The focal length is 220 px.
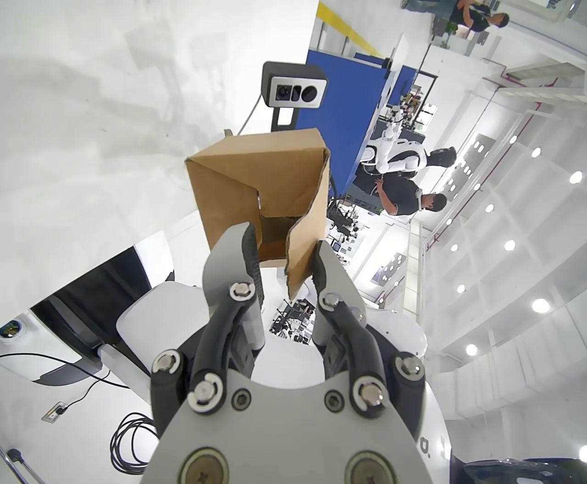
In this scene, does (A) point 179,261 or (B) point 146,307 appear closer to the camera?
(B) point 146,307

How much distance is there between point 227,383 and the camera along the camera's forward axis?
63 millimetres

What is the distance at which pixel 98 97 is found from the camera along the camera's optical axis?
0.656 ft

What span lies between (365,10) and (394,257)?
610.2 centimetres

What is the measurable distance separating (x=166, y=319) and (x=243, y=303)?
402 millimetres

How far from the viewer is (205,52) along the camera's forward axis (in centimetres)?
27.5

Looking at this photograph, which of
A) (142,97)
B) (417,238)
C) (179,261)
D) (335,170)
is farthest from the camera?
(417,238)

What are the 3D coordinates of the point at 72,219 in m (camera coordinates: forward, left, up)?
(0.230, 0.236, 0.031)

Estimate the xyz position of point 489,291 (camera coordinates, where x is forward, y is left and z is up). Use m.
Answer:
(4.617, -4.512, -0.963)

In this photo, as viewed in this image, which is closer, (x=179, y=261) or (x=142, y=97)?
(x=142, y=97)

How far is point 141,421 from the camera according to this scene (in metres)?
0.462

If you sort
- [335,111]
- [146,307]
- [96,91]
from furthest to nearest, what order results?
[335,111] → [146,307] → [96,91]

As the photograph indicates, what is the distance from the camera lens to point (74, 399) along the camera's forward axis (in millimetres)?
1227

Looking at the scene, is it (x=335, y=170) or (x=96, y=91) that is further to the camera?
(x=335, y=170)

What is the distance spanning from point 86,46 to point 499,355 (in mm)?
6224

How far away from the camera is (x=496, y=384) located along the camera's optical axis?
12.479 ft

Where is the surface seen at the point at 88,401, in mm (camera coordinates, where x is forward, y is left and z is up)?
(1308, 1285, -1002)

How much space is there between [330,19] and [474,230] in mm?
6090

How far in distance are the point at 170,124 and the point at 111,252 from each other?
190 mm

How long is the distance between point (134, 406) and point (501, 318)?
6.233 metres

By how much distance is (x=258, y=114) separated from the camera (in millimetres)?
435

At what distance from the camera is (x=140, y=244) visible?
72.2 centimetres

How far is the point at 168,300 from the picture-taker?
43.5 centimetres
